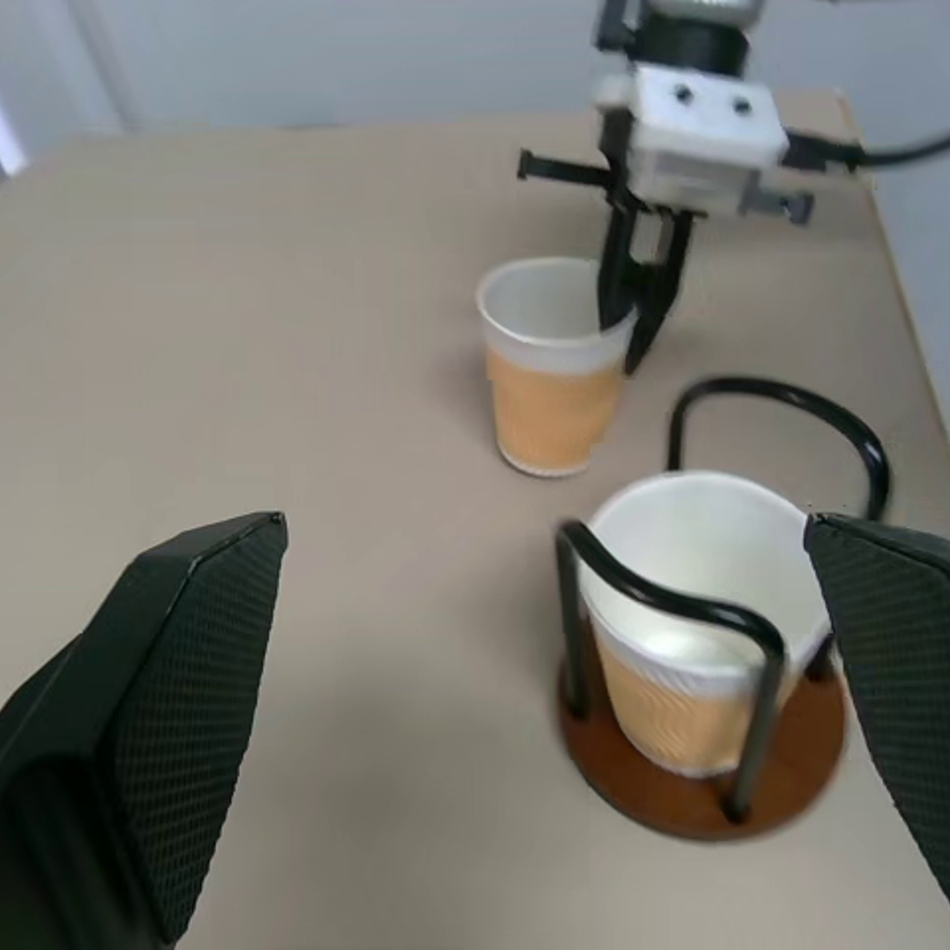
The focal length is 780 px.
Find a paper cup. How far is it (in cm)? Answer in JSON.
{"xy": [553, 367], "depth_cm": 33.3}
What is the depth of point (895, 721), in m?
0.083
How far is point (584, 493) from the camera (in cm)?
38.2
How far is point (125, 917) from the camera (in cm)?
6.5
